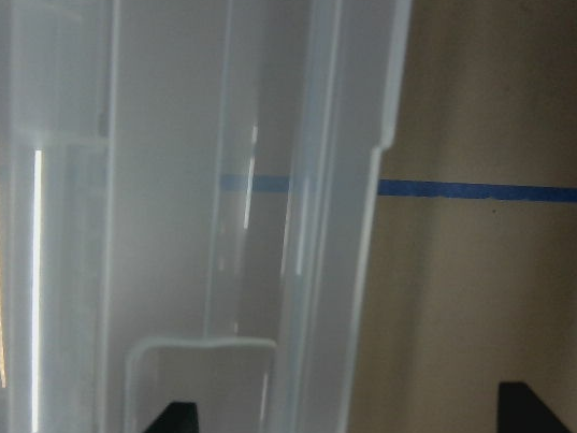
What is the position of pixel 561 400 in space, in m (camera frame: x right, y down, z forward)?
(0.204, 0.138, 0.367)

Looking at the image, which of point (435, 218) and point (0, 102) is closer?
point (0, 102)

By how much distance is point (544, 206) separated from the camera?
33.2 centimetres

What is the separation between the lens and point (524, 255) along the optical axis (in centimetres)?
33.7

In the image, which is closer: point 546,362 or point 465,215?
point 465,215

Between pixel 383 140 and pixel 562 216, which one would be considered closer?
pixel 383 140

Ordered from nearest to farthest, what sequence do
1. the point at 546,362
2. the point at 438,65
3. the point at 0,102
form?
1. the point at 0,102
2. the point at 438,65
3. the point at 546,362

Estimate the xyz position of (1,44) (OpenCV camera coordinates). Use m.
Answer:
(-0.149, -0.089, 0.263)

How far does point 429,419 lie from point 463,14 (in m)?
0.273

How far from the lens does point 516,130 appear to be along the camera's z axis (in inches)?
12.52

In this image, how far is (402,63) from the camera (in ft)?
0.982

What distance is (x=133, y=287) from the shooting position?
0.303m

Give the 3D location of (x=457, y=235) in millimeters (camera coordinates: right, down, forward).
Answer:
(112, 13, 328)

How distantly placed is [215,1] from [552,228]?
0.261 meters

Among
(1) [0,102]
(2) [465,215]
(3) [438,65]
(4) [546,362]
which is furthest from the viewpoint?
(4) [546,362]

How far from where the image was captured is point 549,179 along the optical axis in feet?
1.076

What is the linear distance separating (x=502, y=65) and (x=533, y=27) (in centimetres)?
3.0

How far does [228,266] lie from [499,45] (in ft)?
0.710

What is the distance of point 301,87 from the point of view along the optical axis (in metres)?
0.294

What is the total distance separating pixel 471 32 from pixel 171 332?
0.856 feet

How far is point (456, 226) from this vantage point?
32.6cm

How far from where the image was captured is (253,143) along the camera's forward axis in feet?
0.975

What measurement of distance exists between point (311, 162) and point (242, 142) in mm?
43
